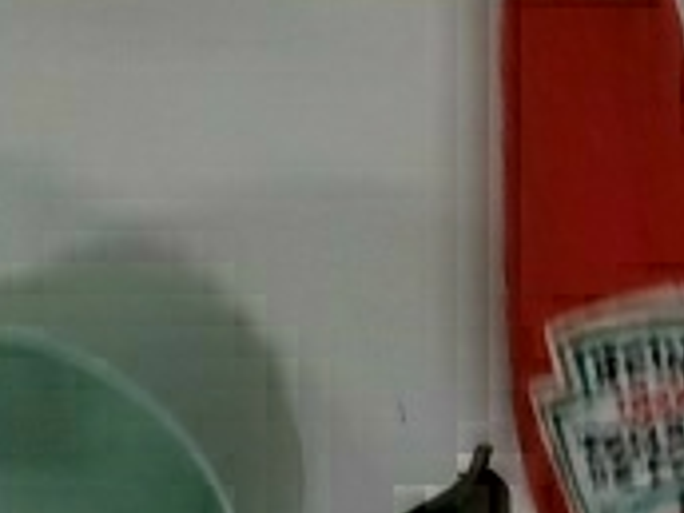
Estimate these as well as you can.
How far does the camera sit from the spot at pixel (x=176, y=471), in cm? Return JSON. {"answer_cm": 34.4}
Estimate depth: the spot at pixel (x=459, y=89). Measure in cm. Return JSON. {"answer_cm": 35.3}
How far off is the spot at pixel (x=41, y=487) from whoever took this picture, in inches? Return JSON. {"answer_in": 13.9}
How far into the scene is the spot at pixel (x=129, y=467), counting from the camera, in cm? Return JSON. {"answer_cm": 34.8}
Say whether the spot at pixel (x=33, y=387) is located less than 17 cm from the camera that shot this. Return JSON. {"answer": false}
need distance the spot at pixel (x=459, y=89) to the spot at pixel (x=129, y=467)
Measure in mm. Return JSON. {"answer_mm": 138}
